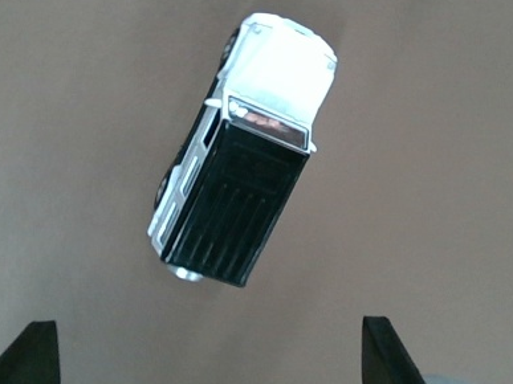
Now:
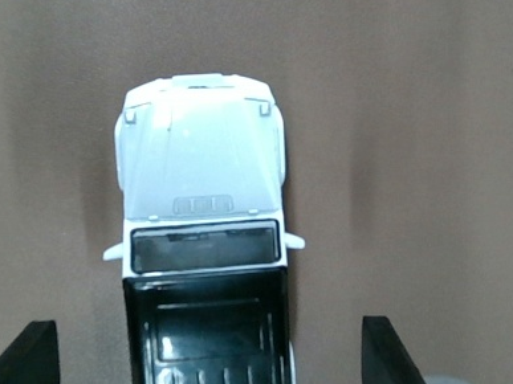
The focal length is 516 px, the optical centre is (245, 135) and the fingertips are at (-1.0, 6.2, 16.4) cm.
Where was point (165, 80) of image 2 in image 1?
[280, 17]
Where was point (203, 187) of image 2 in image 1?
[278, 91]
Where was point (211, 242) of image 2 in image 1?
[270, 123]
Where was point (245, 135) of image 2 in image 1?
[314, 74]
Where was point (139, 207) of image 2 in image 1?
[239, 84]
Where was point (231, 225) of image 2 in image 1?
[283, 120]
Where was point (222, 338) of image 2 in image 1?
[258, 176]
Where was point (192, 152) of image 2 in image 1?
[282, 68]
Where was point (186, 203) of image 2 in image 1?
[264, 95]
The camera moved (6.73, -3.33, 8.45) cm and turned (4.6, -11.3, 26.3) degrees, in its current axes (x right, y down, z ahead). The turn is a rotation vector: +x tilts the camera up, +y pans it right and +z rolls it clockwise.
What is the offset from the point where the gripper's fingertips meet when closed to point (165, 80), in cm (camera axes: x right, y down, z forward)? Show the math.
Match in image 1: (280, 17)
Lens distortion: small
Without the rotation = (280, 17) rotated by (-4.6, 11.3, -26.3) degrees = (332, 30)
Shift in x = 332 − 165 = 167 px
Pixels from centre = 332 − 245 = 87 px
Depth = (focal length × move right − pixels from centre × move ahead) ÷ shift = (516 × 6.73 − 87 × 8.45) ÷ 167 = (3472.68 − 735.15) ÷ 167 = 2737.53 ÷ 167 = 16.4 cm
Right of the camera = (x − centre x) × depth ÷ focal length = (165 − 245) × 16.4 ÷ 516 = -2.5 cm
Down from the camera = (y − centre y) × depth ÷ focal length = (80 − 135) × 16.4 ÷ 516 = -1.7 cm
Offset = (right, down, depth) − fingertips = (-2.5, -1.7, 16.4) − (-1.0, 6.2, 16.4) = (-1.5, -7.9, 0.0) cm
Between the fingers? no
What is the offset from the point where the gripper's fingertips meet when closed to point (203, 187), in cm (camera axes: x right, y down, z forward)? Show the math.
Match in image 1: (278, 91)
Lens distortion: small
Without the rotation = (278, 91) rotated by (-4.6, 11.3, -26.3) degrees = (364, 97)
Shift in x = 364 − 203 = 161 px
Pixels from centre = 364 − 245 = 119 px
Depth = (focal length × move right − pixels from centre × move ahead) ÷ shift = (516 × 6.73 − 119 × 8.45) ÷ 161 = (3472.68 − 1005.55) ÷ 161 = 2467.13 ÷ 161 = 15.3 cm
Right of the camera = (x − centre x) × depth ÷ focal length = (203 − 245) × 15.3 ÷ 516 = -1.2 cm
Down from the camera = (y − centre y) × depth ÷ focal length = (187 − 135) × 15.3 ÷ 516 = 1.5 cm
Offset = (right, down, depth) − fingertips = (-1.2, 1.5, 15.3) − (-1.0, 6.2, 16.4) = (-0.2, -4.7, -1.1) cm
Between the fingers? no
